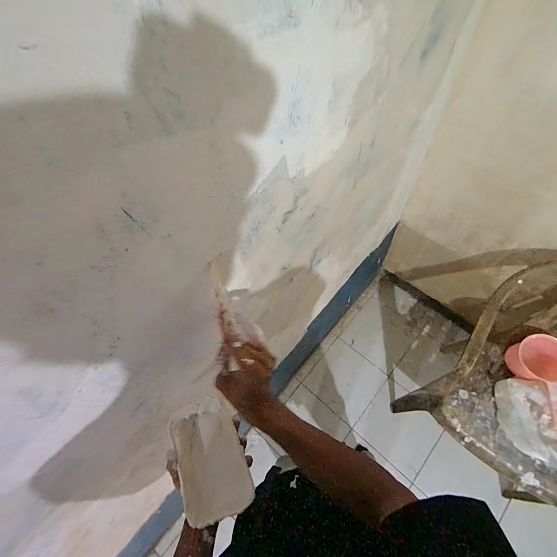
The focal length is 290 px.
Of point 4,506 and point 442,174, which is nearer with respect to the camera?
point 4,506

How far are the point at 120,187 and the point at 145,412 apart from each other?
1.355 ft

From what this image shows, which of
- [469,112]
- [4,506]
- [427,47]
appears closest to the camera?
[4,506]

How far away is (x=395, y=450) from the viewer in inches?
53.04

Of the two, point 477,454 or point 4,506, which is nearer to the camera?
point 4,506

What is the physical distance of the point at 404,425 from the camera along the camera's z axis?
54.31 inches

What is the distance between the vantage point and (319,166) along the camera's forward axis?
0.483 m

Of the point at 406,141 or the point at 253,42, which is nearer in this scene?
the point at 253,42

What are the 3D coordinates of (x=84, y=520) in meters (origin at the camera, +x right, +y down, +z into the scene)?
(-0.360, 0.450, 0.542)

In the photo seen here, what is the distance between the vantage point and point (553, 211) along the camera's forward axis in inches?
34.66

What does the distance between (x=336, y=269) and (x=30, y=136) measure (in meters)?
0.823

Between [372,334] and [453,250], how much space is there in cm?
58.1

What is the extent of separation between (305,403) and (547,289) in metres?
1.046

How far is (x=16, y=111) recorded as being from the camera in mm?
175

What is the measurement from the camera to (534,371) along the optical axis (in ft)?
3.028

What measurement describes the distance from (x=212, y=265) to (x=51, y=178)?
217mm

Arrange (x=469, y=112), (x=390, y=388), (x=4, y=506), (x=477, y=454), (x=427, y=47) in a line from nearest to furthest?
(x=4, y=506), (x=427, y=47), (x=469, y=112), (x=477, y=454), (x=390, y=388)

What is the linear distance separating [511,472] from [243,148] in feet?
3.849

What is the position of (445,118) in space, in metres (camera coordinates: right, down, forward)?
(0.487, -0.466, 0.850)

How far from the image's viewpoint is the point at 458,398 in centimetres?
97.9

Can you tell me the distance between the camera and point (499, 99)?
77.0 centimetres

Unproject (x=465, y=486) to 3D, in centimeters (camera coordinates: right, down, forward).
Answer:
(76.4, 84.8, 119.1)

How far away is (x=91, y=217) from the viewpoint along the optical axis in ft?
0.794
